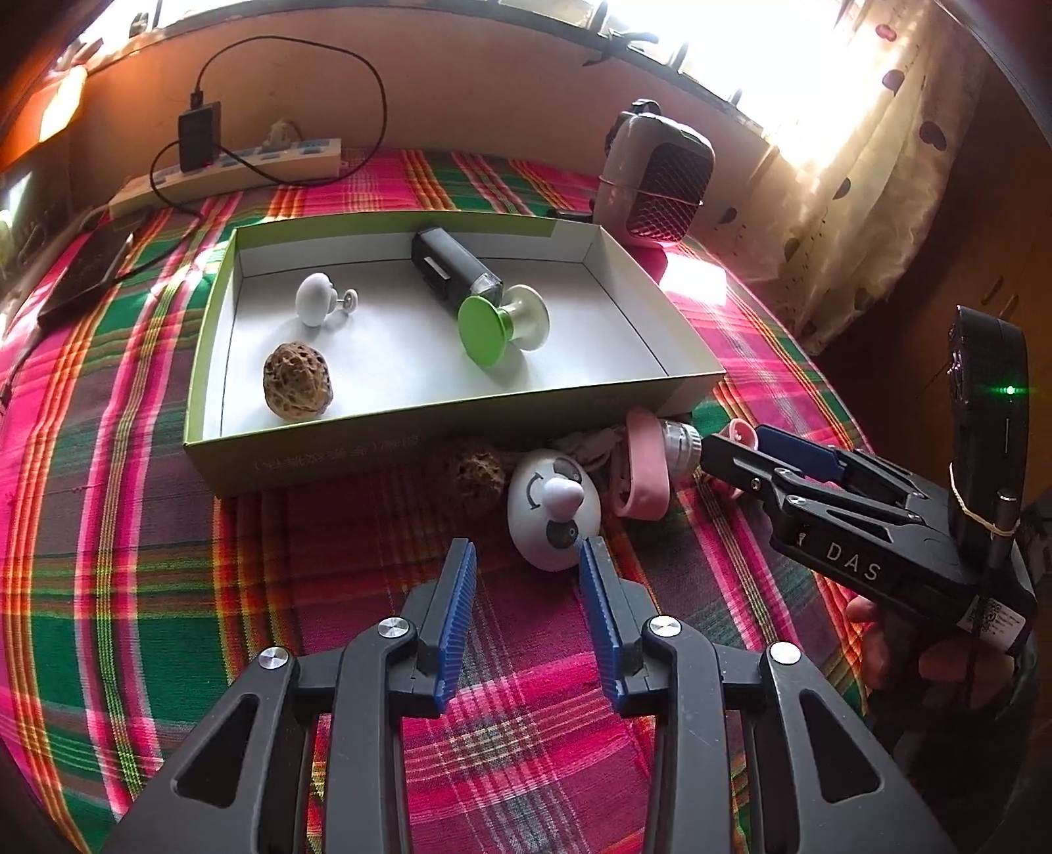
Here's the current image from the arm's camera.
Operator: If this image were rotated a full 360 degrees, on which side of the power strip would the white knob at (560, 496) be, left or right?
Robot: Right
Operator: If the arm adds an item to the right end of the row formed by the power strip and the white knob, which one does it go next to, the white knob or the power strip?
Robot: The white knob
